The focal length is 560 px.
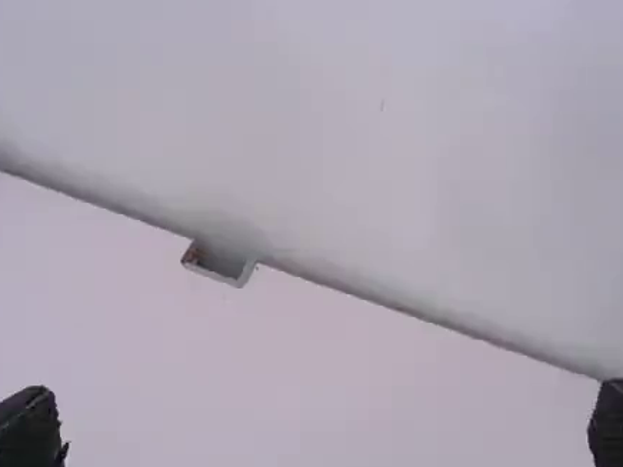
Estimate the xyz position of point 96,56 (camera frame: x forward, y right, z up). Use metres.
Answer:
(0.444, -0.172, 0.142)

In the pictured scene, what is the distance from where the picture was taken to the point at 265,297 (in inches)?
19.85

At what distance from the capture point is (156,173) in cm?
52.3

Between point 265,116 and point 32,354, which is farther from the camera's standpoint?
point 32,354

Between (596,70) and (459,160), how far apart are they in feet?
0.35

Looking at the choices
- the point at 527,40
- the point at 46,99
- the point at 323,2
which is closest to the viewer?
the point at 527,40

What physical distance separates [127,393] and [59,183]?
0.868ft

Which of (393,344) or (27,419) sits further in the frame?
(393,344)

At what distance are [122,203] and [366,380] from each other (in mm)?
305

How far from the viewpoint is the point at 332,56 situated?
36.7 centimetres

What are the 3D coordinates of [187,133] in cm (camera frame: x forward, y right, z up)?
(47.0, -10.4, 8.4)

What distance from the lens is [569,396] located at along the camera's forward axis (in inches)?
18.23

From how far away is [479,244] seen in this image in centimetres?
43.8

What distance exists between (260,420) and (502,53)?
312 millimetres

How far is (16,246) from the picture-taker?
52.0 cm

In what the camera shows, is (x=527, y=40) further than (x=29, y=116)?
No

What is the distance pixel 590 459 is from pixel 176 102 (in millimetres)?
429

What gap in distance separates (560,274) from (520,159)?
113mm

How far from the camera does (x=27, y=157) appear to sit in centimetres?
58.2

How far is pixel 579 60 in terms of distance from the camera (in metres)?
0.31

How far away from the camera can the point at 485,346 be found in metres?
0.49

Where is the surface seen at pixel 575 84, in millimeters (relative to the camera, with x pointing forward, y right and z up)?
(321, 155, 87)

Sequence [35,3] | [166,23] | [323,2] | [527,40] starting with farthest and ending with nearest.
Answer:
[35,3] → [166,23] → [323,2] → [527,40]
